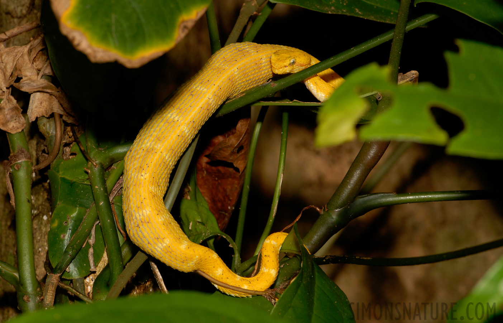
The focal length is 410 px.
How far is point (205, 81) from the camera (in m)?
0.26
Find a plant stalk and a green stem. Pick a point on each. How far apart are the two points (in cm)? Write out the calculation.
Plant stalk: at (23, 223), depth ~ 25.4 cm
Green stem: at (314, 68), depth ~ 23.9 cm
Gap across the image ~ 19.9 cm
Depth gap = 25.4 - 23.9 = 1.5 cm
Total distance = sqrt(gap across the image**2 + depth gap**2) = sqrt(19.9**2 + 1.5**2) = 20.0 cm
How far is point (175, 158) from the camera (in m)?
0.26
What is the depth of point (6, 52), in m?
0.26
